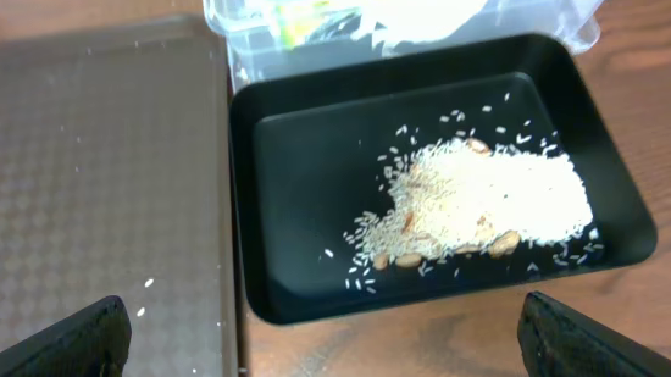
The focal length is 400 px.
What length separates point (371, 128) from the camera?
338 mm

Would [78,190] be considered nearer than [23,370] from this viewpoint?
No

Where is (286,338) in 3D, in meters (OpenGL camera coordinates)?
(-0.036, -0.108, -0.284)

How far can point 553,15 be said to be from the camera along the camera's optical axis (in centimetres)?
34.2

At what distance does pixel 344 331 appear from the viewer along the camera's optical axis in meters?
0.286

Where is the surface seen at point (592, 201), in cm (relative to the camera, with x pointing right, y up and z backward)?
(19.5, -1.0, -30.9)

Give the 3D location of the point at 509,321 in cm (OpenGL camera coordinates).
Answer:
(12.3, -9.4, -28.6)

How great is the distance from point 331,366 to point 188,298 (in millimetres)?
117

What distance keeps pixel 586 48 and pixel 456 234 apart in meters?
0.213

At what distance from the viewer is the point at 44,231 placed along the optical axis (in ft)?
1.034

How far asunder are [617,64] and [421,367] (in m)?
0.312

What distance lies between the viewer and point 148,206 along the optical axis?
0.320 metres

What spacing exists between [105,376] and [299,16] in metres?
0.245

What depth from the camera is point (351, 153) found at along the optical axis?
33.1cm

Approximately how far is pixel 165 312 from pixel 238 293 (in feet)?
0.186

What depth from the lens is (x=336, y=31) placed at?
1.059 feet

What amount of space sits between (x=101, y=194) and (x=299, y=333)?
0.203m

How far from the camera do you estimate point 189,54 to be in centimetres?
37.2

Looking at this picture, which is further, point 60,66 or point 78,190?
point 60,66

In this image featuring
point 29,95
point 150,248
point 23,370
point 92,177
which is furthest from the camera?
point 29,95

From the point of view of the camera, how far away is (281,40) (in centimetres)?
28.3

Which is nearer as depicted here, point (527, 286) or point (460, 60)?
point (527, 286)

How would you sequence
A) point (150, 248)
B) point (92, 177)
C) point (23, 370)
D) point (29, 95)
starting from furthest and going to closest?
point (29, 95)
point (92, 177)
point (150, 248)
point (23, 370)
